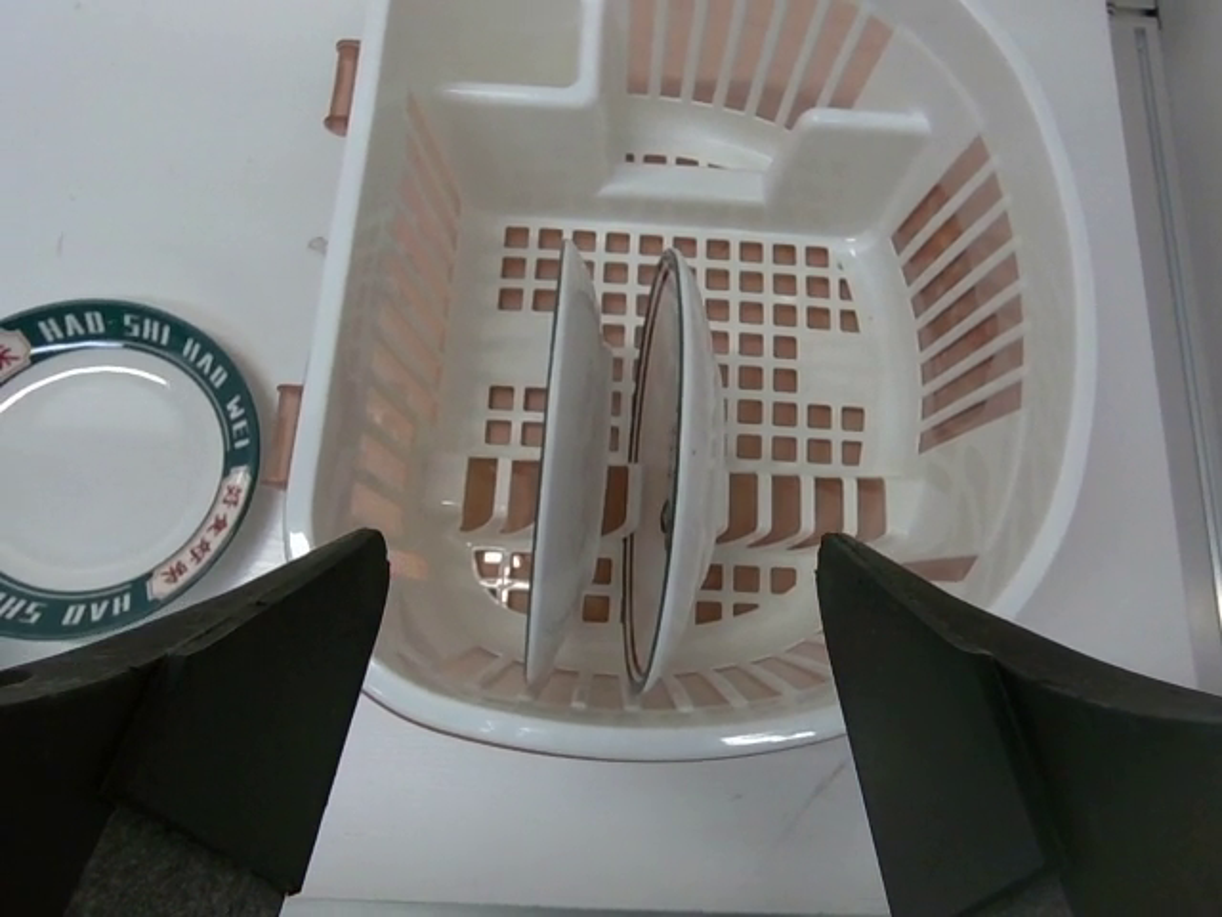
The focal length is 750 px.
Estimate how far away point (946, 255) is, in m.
0.41
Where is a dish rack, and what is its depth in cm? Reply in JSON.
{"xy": [850, 170], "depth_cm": 43.2}
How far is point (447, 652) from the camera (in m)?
0.34
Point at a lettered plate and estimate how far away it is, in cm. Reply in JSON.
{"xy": [128, 421], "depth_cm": 45.4}
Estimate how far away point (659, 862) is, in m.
0.41
